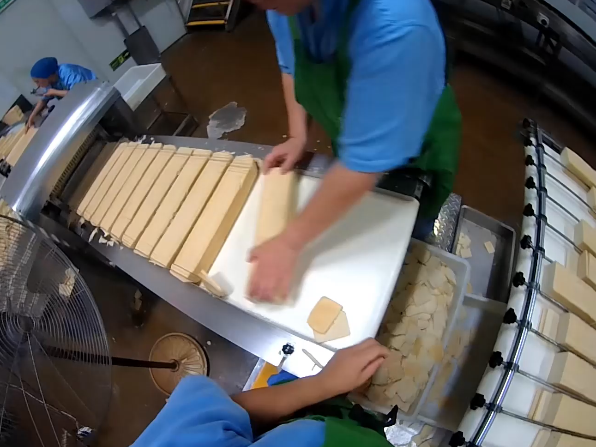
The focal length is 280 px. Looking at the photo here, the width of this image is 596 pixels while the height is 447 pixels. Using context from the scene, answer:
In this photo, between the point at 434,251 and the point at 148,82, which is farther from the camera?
the point at 148,82

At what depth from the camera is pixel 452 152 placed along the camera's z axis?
2.023 ft

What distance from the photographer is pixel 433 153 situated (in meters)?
0.609

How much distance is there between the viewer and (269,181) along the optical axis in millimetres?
721

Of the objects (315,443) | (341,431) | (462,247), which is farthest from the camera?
(462,247)

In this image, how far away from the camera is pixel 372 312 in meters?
0.582

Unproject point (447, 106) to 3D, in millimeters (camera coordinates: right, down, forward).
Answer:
(366, -284, 575)

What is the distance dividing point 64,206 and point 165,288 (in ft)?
2.835

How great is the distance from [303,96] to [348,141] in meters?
0.251

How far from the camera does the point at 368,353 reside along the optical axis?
1.387 ft

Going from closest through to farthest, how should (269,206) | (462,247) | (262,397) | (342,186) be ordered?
(262,397)
(342,186)
(269,206)
(462,247)

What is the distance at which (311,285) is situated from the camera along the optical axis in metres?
0.633

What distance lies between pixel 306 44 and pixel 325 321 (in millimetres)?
566

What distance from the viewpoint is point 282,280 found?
58.3 cm

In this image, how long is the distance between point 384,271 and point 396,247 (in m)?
0.065

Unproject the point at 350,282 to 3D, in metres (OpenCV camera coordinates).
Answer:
(0.120, 0.130, 0.620)

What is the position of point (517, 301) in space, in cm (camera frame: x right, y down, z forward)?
(53.2, 17.1, 50.6)

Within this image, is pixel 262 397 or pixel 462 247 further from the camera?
pixel 462 247

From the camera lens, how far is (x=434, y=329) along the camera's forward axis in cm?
94.5

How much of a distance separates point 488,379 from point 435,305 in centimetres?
52.0

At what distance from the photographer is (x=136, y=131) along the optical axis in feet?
4.171

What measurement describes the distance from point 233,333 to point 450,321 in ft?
2.731

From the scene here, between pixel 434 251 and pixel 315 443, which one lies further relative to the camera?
pixel 434 251
